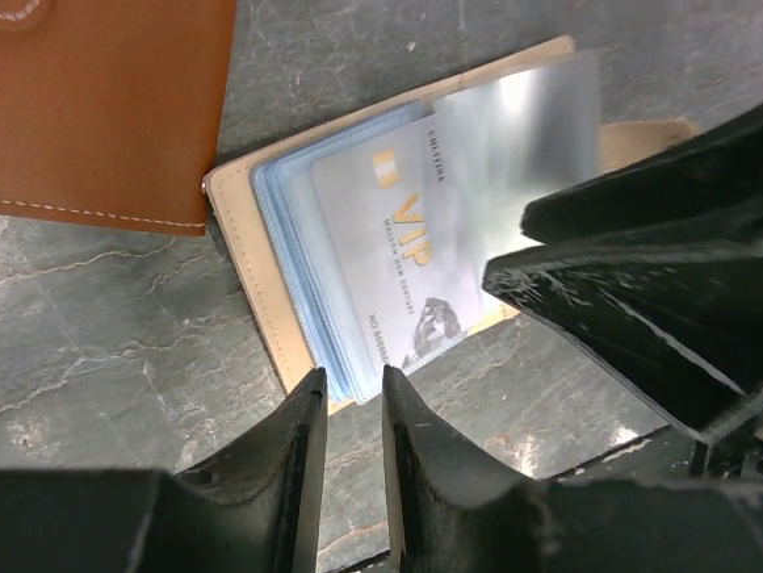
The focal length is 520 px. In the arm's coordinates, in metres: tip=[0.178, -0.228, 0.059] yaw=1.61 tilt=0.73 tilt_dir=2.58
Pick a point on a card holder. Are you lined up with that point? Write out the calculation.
Card holder: at (628, 143)
Going straight down, the gripper lands at: (299, 341)
Offset right in the image ≈ 0.146 m
Offset up in the image ≈ 0.071 m
Image right, in the arm's axes = (cos(yaw), sin(yaw)) = (cos(1.61), sin(1.61)) = (-0.039, 0.999)
Image up, in the arm's axes = (-sin(yaw), cos(yaw)) = (-0.999, -0.039)
Move = offset right × image right + offset up × image up = 0.146 × (-0.039, 0.999) + 0.071 × (-0.999, -0.039) = (-0.077, 0.143) m
Goal = tip + move = (0.178, -0.228) + (-0.077, 0.143) = (0.101, -0.085) m
Distance to move = √((-0.077)² + 0.143²) = 0.162 m
Lined up (within 0.02 m)? 0.162 ≥ 0.02, so no
